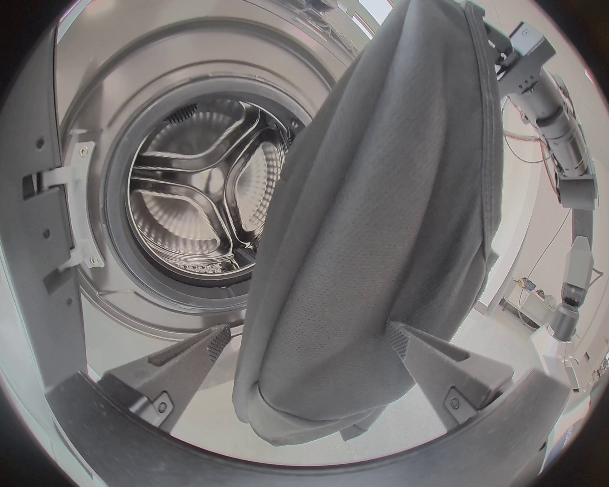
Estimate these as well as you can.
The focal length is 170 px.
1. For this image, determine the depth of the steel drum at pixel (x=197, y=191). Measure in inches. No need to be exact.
It's roughly 15 in from the lens.
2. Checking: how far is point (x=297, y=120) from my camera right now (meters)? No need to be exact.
Somewhere near 0.18 m.
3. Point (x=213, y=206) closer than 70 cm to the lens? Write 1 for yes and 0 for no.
1
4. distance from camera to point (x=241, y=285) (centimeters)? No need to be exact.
About 29 cm from the camera.
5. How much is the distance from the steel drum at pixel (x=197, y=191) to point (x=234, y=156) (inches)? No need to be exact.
The distance is about 5 in.
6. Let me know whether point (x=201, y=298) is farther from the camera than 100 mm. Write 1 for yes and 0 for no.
1
